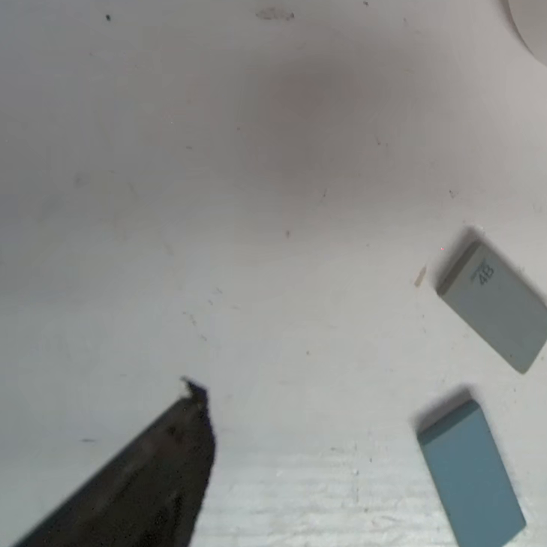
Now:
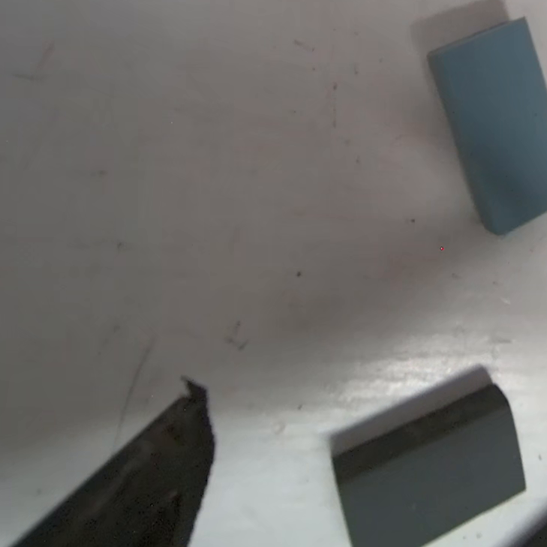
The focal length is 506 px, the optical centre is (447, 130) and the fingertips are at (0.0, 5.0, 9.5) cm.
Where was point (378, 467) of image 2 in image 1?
out of view
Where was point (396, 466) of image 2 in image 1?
out of view
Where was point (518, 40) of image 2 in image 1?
[476, 422]
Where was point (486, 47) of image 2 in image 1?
[456, 435]
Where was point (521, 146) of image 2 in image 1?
[484, 499]
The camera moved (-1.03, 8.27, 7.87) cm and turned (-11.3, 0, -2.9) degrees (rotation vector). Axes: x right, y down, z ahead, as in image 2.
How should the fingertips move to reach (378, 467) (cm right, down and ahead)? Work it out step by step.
Match in image 1: out of view, so can't triangulate
Estimated depth ≈ 11.6 cm
Right of the camera ≈ -1.6 cm
Down from the camera ≈ 7.3 cm
Offset = (right, down, depth) − fingertips = (-1.6, 7.3, 11.6) − (0.0, 5.0, 9.5) = (-1.6, 2.3, 2.1) cm
Between the fingers? no
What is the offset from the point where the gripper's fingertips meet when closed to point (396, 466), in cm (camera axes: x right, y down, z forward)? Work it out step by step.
Match in image 1: out of view, so can't triangulate
Estimated depth ≈ 11.7 cm
Right of the camera ≈ -1.2 cm
Down from the camera ≈ 7.3 cm
Offset = (right, down, depth) − fingertips = (-1.2, 7.3, 11.7) − (0.0, 5.0, 9.5) = (-1.2, 2.3, 2.2) cm
Between the fingers? no
